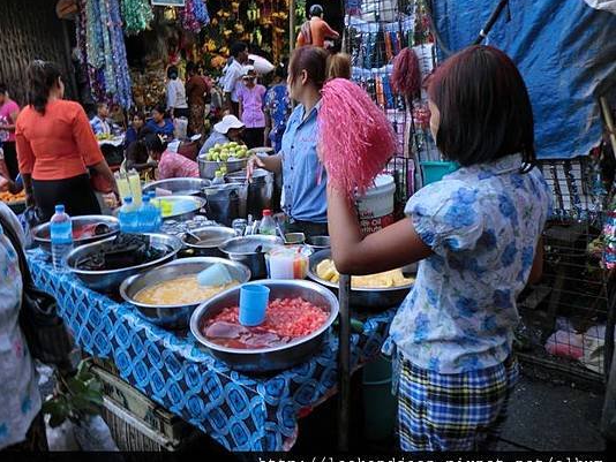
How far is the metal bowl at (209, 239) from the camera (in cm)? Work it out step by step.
Edges: (183, 236), (236, 235)
True span ~ 31.8 cm
Apparent span = sqrt((236 - 183)**2 + (236 - 235)**2) = 53 px
Focal length ~ 480 px
Distance = focal length * true span / apparent span = 480 * 31.8 / 53 = 288.0 cm
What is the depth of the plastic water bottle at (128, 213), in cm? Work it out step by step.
Edges: (128, 197), (127, 233)
True span ~ 22.6 cm
Apparent span = sqrt((128 - 127)**2 + (233 - 197)**2) = 36 px
Distance = focal length * true span / apparent span = 480 * 22.6 / 36 = 301.3 cm
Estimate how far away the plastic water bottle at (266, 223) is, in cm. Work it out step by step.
Edges: (267, 209), (267, 234)
True span ~ 15.1 cm
Apparent span = 234 - 209 = 25 px
Distance = focal length * true span / apparent span = 480 * 15.1 / 25 = 289.9 cm
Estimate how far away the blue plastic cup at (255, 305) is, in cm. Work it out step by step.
Edges: (253, 283), (253, 327)
True span ~ 17.3 cm
Apparent span = 327 - 283 = 44 px
Distance = focal length * true span / apparent span = 480 * 17.3 / 44 = 188.7 cm
